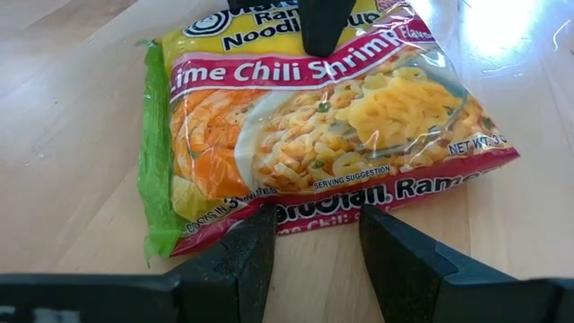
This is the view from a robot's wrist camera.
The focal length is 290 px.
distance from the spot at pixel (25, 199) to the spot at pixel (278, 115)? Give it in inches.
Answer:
4.0 in
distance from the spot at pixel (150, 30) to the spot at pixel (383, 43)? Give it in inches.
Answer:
5.6 in
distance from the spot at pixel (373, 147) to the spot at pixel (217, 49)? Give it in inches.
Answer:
2.9 in
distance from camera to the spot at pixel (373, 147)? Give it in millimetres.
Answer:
95 mm
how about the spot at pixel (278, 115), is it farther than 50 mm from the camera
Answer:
yes
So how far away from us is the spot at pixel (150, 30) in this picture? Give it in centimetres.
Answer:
17.7 cm
